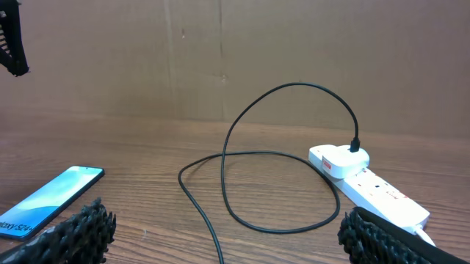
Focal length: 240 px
Q1. How far must the end effector move forward until its tips are level with the phone near (25, 219)? [centimetres] Leave out the unit.
A1. 17.9

Q2. Is the target, the phone near (25, 219), left or right of where the fingers are?
A2. left

Q3. How much do I need to move up or down, in my own frame, to center the gripper on the phone near (25, 219)? [centimetres] Leave out the unit. Count down as positive.
A3. 18.3

